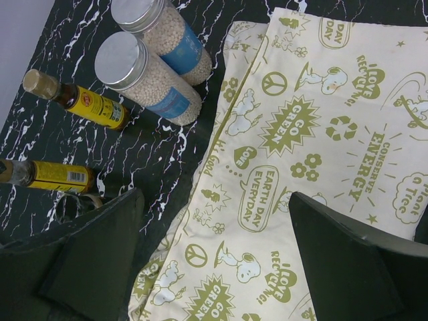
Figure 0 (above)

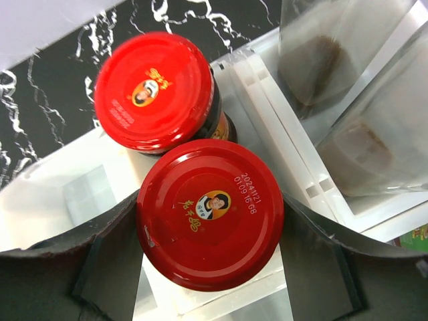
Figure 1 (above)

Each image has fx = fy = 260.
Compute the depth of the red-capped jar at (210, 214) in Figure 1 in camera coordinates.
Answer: 0.113 m
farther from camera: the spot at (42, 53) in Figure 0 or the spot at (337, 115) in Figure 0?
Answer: The spot at (42, 53) in Figure 0
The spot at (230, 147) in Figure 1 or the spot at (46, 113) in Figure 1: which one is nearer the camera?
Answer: The spot at (230, 147) in Figure 1
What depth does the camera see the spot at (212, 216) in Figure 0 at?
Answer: 0.311 m
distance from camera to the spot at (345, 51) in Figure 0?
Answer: 0.303 m
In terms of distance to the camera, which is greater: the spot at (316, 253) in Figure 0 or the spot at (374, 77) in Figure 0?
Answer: The spot at (374, 77) in Figure 0
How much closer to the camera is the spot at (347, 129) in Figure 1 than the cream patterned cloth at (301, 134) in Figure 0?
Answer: 0.160 m
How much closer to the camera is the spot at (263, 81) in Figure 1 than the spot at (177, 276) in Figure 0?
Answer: 0.138 m
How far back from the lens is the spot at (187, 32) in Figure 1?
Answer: 0.295 m
